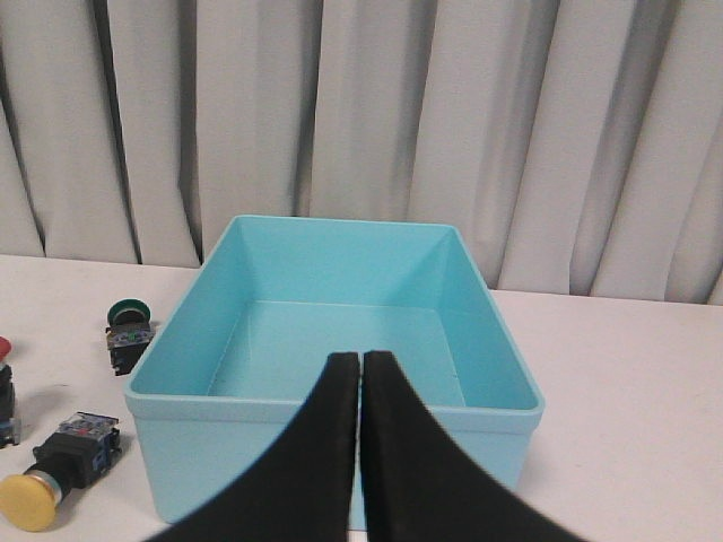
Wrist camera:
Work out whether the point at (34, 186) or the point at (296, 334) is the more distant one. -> point at (34, 186)
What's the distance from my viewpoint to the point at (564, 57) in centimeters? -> 55.5
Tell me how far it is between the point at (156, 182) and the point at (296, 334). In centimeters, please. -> 24.1
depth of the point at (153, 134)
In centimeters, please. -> 60.1
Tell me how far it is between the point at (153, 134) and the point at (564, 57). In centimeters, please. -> 43.2
